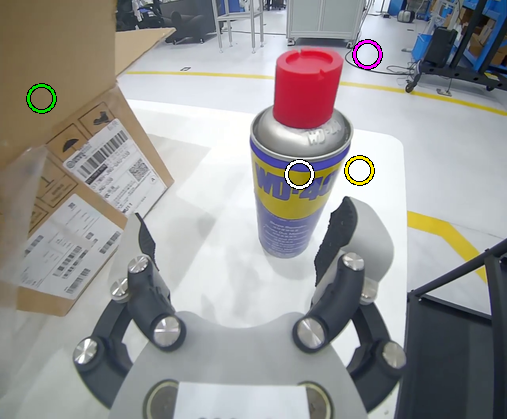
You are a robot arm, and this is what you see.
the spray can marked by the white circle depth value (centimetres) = 11.2
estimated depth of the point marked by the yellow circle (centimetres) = 28.5
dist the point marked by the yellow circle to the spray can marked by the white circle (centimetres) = 22.9
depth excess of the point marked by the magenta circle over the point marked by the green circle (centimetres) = 215.6
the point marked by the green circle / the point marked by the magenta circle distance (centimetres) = 335.6
